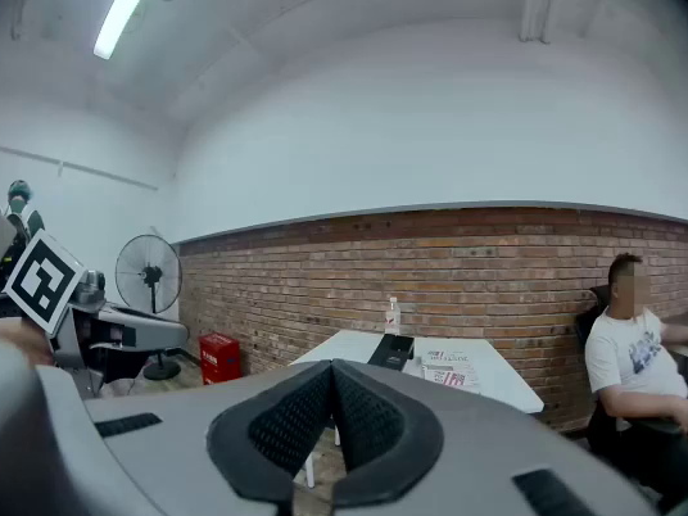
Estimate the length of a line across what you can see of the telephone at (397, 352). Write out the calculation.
Physical size ≈ 12.8 cm
Edge pixels: (376, 348), (412, 355)
Size in pixels = √((412 − 376)² + (355 − 348)²) = 37 px
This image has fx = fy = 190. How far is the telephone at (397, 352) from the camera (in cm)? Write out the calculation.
Depth = focal length × physical size / size in pixels = 190 × 12.8 / 37 = 65.7 cm
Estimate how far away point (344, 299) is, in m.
1.168
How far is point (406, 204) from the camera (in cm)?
91.0
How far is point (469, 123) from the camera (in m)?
0.770
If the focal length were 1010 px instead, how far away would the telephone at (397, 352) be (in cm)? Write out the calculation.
Depth = focal length × physical size / size in pixels = 1010 × 12.8 / 37 = 349.4 cm
